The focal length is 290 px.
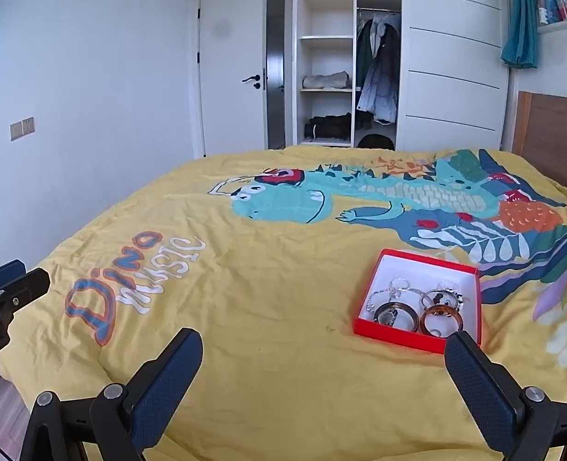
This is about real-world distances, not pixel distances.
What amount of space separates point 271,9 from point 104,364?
238.6 centimetres

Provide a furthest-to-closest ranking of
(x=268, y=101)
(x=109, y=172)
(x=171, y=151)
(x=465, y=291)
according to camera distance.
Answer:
(x=171, y=151), (x=268, y=101), (x=109, y=172), (x=465, y=291)

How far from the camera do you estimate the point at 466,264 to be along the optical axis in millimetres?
527

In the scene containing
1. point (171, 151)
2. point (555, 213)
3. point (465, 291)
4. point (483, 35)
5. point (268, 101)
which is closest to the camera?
point (465, 291)

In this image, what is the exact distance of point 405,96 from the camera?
4.954 feet

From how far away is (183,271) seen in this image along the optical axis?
0.60m

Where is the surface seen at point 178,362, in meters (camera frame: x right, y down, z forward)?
(-0.039, 0.046, 0.090)

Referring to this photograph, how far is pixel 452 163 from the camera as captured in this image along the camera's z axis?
3.719 feet

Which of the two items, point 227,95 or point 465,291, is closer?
point 465,291

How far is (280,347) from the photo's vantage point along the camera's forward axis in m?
0.41

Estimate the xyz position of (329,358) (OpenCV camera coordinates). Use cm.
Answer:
(6.2, 18.4, 37.8)

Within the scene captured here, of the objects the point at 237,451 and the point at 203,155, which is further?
the point at 203,155

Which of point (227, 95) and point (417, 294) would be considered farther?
point (227, 95)

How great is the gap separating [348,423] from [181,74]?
9.191 feet

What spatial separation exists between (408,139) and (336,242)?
131.9 cm

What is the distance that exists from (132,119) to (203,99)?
78.1 centimetres

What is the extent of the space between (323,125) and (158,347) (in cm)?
182.0

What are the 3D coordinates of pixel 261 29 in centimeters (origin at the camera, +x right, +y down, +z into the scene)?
(-22.2, -150.8, 176.1)

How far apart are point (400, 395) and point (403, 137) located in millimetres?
1671

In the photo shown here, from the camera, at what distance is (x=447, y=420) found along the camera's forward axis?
0.25m

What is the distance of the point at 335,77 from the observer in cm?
178.5

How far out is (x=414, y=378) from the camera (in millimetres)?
314

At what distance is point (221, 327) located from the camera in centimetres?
45.1
